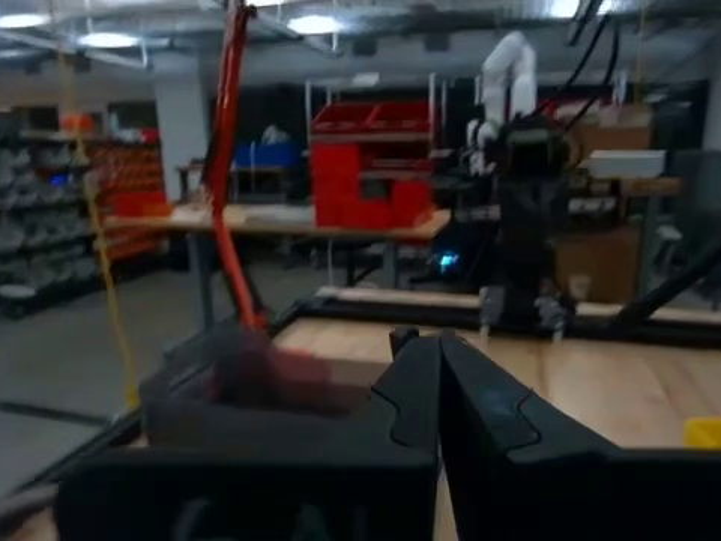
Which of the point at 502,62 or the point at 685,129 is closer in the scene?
the point at 502,62

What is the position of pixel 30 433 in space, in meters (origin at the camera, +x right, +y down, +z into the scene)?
(-1.385, 0.688, 2.138)

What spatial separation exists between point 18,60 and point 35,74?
6.56 inches

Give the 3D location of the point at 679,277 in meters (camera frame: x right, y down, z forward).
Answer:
(0.446, 0.009, 0.642)

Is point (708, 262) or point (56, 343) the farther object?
point (56, 343)

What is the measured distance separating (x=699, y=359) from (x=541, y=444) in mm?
712

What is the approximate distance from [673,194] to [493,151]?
1914 millimetres

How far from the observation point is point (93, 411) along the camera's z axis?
230.0 centimetres

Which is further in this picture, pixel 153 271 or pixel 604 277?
pixel 153 271

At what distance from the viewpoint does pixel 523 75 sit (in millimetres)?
2072

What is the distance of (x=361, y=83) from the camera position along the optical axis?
15.572 ft

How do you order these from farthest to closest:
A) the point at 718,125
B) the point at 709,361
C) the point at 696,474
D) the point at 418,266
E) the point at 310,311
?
the point at 718,125, the point at 418,266, the point at 310,311, the point at 709,361, the point at 696,474

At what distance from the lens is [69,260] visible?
4053 millimetres

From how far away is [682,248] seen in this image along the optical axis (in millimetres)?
2285

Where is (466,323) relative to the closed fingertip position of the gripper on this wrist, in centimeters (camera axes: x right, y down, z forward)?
(14.9, 6.4, 64.8)

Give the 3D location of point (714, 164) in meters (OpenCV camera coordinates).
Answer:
(1.754, -0.527, 2.268)

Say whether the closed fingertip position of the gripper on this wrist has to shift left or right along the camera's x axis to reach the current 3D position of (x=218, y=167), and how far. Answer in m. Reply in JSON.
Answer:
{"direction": "left", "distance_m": 0.168}

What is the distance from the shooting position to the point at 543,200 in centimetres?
52.3

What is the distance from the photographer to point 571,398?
0.532m

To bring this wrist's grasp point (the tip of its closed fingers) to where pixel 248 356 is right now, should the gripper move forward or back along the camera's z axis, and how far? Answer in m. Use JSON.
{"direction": "forward", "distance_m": 0.316}

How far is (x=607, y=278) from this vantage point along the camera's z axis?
6.940 feet

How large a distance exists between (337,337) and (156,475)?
70.7 cm

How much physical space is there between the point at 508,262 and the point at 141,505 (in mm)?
736

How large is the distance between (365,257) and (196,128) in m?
2.403

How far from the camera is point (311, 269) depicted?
13.725 ft

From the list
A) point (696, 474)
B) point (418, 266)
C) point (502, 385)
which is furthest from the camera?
point (418, 266)

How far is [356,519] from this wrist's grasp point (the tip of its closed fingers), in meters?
0.076
